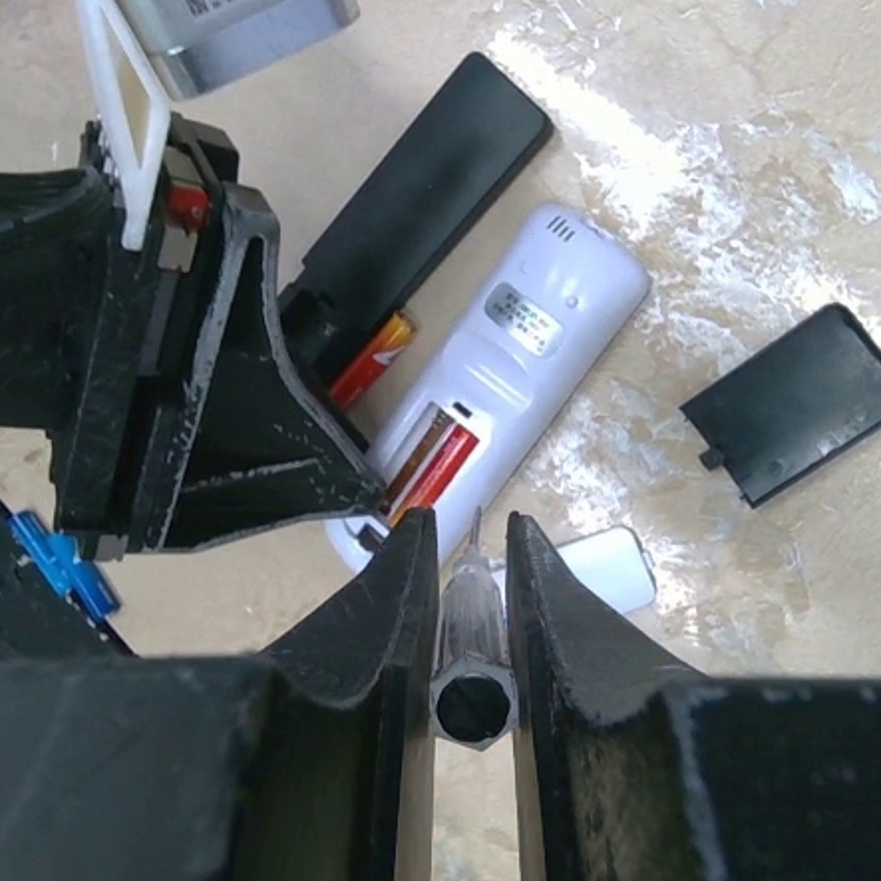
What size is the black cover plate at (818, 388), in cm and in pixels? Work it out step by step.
Real size ≈ 5.9 cm
Edges: (708, 467), (878, 350)
Apparent size = sqrt((878 - 708)^2 + (467 - 350)^2) = 206 px
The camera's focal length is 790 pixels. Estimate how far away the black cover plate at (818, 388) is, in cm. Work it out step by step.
Distance from the camera = focal length * real size / apparent size = 790 * 5.9 / 206 = 22.6 cm
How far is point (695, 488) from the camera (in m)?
0.250
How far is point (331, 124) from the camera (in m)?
0.284
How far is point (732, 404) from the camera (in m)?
0.240
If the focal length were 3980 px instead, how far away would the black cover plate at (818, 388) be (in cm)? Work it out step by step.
Distance from the camera = focal length * real size / apparent size = 3980 * 5.9 / 206 = 114.0 cm
